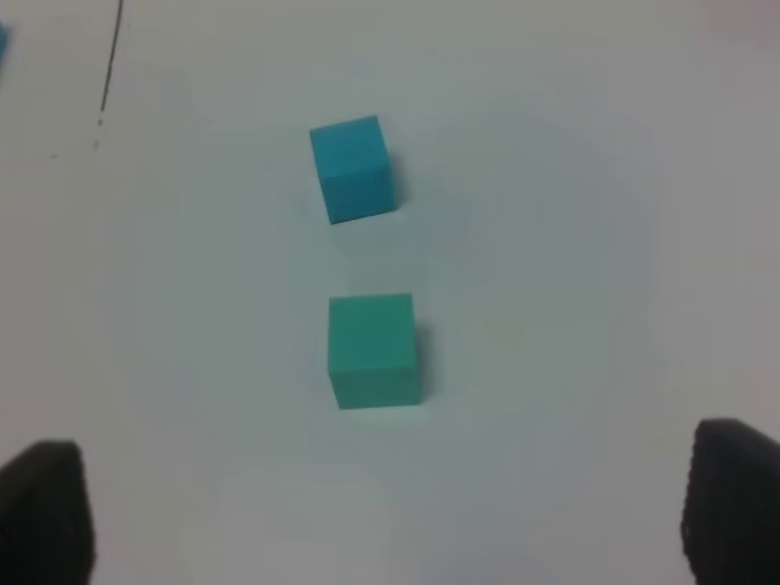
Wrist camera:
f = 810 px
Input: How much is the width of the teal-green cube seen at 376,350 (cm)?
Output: 4.1cm.
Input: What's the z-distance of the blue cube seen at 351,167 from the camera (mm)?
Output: 441mm.
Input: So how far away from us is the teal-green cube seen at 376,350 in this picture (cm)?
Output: 37.2cm.
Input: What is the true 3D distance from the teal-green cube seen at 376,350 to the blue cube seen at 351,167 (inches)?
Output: 4.6in.
